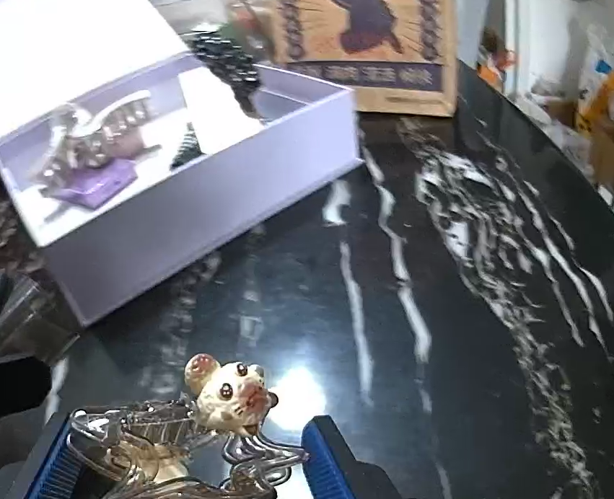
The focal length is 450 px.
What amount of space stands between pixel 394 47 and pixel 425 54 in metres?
0.027

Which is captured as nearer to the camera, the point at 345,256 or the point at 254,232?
the point at 345,256

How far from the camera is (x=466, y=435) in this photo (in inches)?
6.52

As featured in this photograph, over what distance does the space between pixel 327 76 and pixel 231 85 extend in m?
0.102

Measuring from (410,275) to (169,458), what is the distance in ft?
0.569

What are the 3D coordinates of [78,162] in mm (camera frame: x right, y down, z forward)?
(-181, -76, 323)

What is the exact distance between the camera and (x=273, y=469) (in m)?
0.099

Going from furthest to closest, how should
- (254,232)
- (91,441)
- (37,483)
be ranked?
(254,232), (91,441), (37,483)

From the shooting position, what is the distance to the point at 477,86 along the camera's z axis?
1.438 ft

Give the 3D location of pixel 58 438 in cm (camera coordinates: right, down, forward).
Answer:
(-5.8, 4.5, 8.7)

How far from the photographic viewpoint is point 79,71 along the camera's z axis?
367mm

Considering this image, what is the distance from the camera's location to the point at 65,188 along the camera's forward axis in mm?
311

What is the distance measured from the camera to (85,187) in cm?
30.5

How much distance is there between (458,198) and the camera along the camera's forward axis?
0.286 metres

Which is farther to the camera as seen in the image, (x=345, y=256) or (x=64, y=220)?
(x=64, y=220)

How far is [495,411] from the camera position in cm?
17.3

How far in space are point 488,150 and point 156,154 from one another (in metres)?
0.277

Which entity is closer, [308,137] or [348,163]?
[308,137]

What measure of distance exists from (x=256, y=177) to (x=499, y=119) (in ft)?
0.830

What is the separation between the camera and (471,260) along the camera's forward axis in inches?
9.53

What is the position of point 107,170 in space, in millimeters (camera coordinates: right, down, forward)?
(-154, -66, 322)

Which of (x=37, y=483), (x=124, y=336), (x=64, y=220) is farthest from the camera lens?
(x=64, y=220)

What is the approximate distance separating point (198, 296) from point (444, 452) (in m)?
0.150
